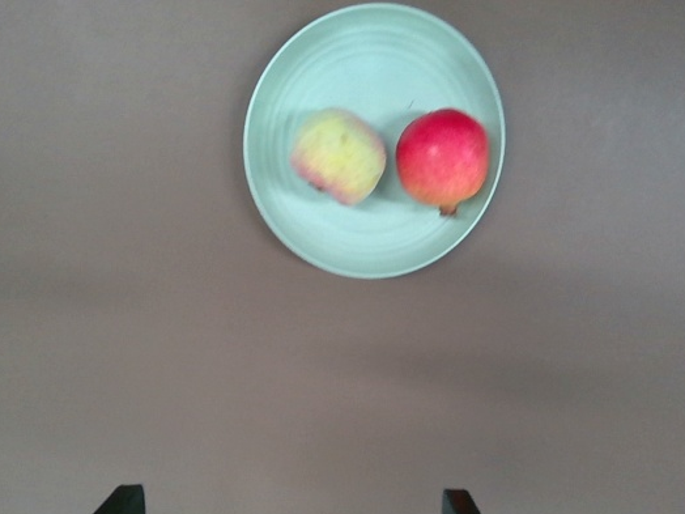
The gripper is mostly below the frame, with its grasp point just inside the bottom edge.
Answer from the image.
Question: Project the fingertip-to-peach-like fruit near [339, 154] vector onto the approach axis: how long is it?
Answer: Approx. 26.6 cm.

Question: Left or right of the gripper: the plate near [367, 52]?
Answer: Right.

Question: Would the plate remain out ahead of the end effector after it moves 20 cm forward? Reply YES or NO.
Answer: YES.

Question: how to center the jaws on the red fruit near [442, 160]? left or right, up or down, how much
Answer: 10.0 cm right / 15.4 cm up.

